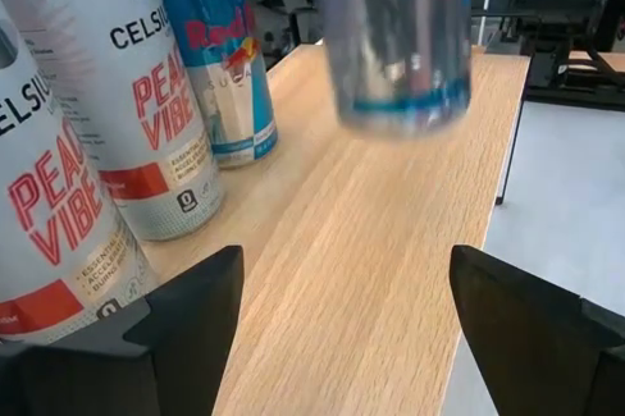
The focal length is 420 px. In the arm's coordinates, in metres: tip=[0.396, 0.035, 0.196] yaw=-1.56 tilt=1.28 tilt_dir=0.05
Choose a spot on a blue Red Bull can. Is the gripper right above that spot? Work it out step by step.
Blue Red Bull can: at (218, 59)
Going straight down, the gripper lands at: (352, 369)
Error right in the picture ≈ -0.051 m
Error up in the picture ≈ 0.120 m
Picture right, in the arm's axes = (cos(yaw), sin(yaw)) = (cos(-1.56), sin(-1.56)) = (0.011, -1.000)
Picture up, in the arm's axes = (-sin(yaw), cos(yaw)) = (1.000, 0.011)
Move = error right × picture right + error up × picture up = -0.051 × (0.011, -1.000) + 0.120 × (1.000, 0.011) = (0.119, 0.052) m
Goal = tip + move = (0.396, 0.035) + (0.119, 0.052) = (0.515, 0.087) m
Distance to move = √(0.119² + 0.052²) = 0.130 m
Lined up (within 0.02 m)? 0.130 ≥ 0.02, so no
